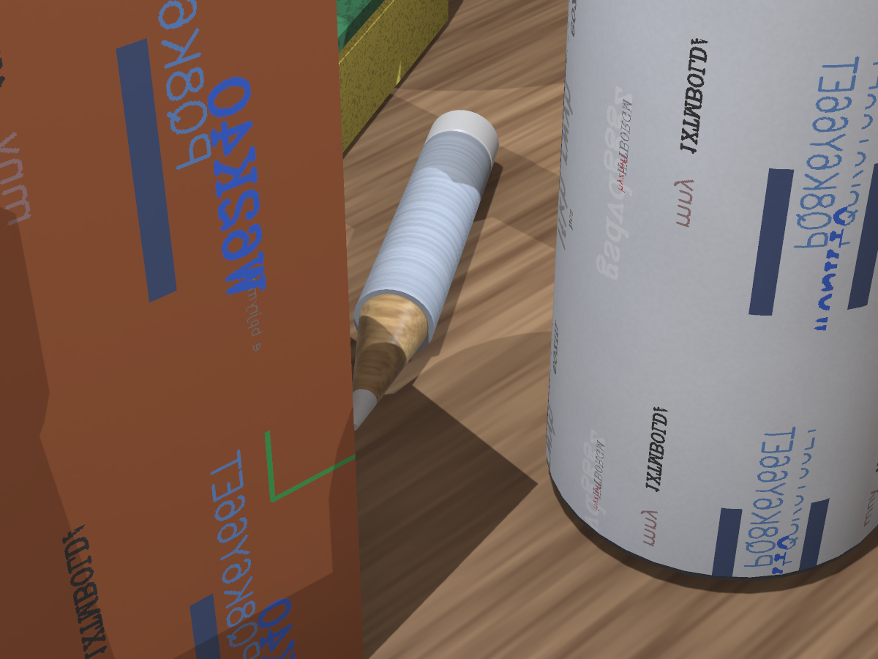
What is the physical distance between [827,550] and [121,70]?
162 millimetres

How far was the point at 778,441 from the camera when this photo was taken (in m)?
0.274

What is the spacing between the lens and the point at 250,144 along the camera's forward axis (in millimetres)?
210

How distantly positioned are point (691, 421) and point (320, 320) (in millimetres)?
72

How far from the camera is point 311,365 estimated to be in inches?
9.37

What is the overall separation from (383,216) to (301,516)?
15.0 centimetres

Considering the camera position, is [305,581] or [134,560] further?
[305,581]

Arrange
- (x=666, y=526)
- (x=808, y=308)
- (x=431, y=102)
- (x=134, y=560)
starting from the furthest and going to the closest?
(x=431, y=102), (x=666, y=526), (x=808, y=308), (x=134, y=560)

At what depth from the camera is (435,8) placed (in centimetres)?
45.6

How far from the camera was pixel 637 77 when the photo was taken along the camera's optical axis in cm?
24.4

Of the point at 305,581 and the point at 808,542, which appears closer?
the point at 305,581

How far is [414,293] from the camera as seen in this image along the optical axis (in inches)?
13.43

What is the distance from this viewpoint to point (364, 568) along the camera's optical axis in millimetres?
301

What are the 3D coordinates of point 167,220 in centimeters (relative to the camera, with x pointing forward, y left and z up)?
(20.8, 3.4, 1.4)

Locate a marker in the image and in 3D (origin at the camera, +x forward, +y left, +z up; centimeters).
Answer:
(420, 253), at (35.1, 0.4, 1.6)

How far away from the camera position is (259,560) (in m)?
0.252

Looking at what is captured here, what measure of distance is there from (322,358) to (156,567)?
38 mm

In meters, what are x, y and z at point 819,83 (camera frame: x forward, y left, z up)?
(0.233, -0.053, 0.034)
